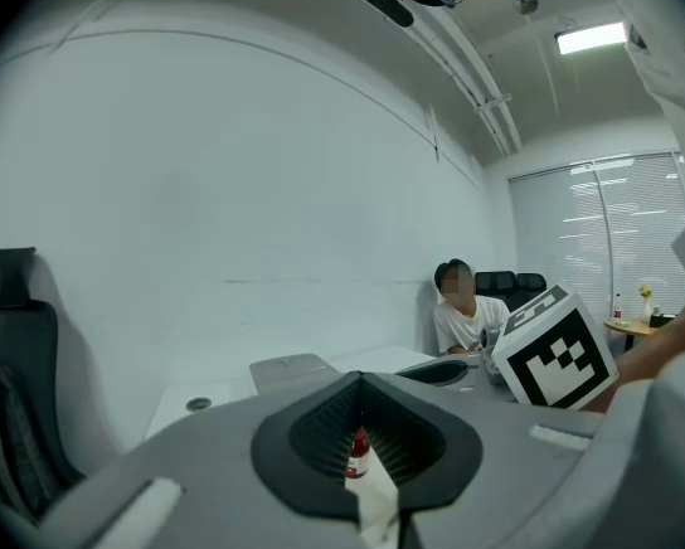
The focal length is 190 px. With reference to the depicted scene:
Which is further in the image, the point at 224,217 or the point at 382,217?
the point at 382,217

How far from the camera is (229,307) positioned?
1.736 ft

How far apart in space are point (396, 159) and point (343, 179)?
0.431 m

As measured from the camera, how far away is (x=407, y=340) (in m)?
0.948

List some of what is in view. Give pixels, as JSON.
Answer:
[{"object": "bottle", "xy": [356, 455]}]

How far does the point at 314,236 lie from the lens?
2.253 feet

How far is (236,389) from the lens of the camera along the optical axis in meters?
0.464

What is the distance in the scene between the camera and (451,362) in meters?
0.160

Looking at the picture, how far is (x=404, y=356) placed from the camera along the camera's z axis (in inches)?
28.24

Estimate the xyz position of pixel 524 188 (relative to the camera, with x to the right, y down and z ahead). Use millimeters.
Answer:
(2102, -1052, 1552)

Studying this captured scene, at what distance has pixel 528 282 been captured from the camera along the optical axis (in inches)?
50.72

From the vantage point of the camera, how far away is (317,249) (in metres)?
0.694

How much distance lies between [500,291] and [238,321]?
166.4 cm

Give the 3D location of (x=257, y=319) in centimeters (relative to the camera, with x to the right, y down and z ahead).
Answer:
(-26.9, 13.9, 57.1)

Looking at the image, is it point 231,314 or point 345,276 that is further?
point 345,276

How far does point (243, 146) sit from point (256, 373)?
0.695m

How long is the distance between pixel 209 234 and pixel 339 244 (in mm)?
448

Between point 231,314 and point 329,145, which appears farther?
point 329,145
